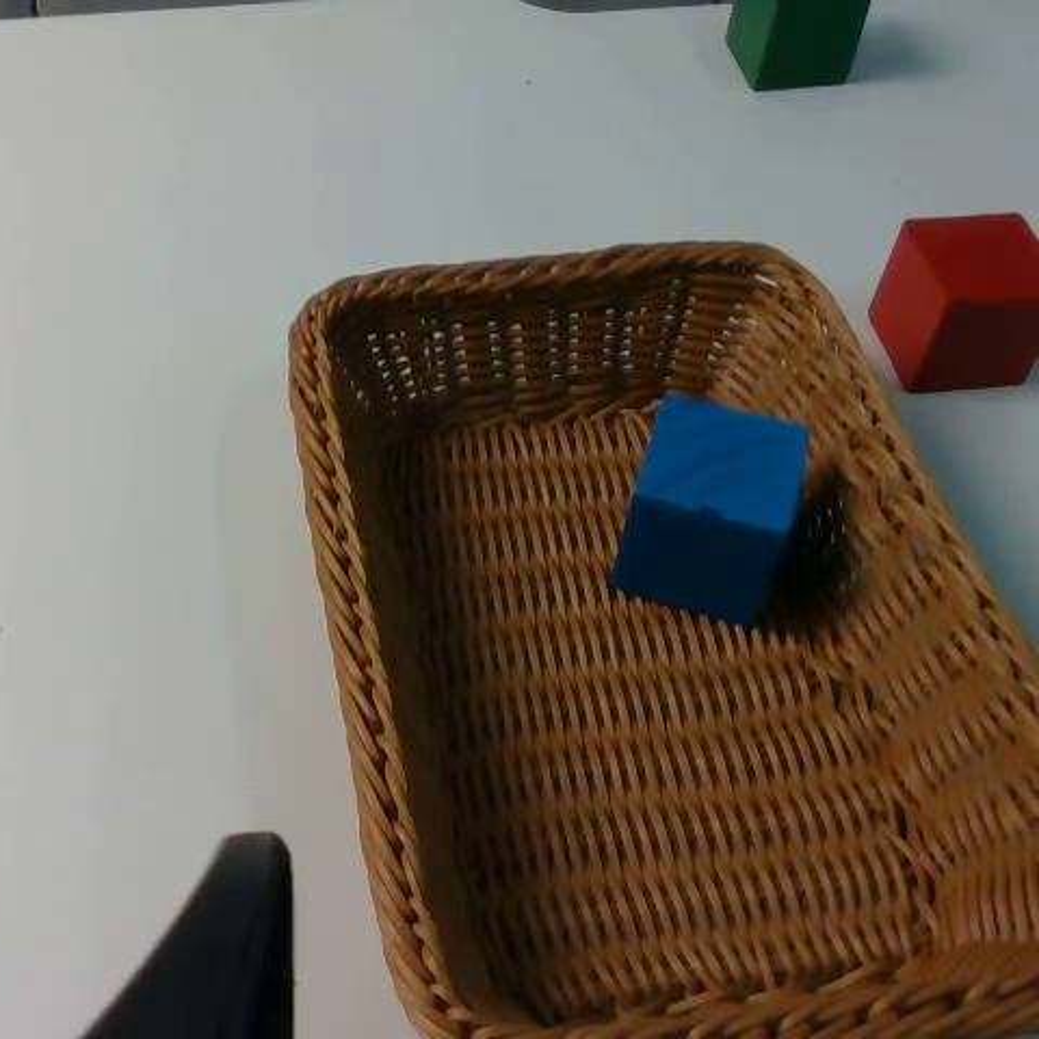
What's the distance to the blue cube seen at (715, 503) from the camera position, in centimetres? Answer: Roughly 42.6 centimetres.
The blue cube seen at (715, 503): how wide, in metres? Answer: Roughly 0.049 metres.
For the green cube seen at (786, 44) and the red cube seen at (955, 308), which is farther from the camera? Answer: The green cube.
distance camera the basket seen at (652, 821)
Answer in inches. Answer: Roughly 16.4 inches.
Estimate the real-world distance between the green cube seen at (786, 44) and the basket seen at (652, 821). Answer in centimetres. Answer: Roughly 42.9 centimetres.
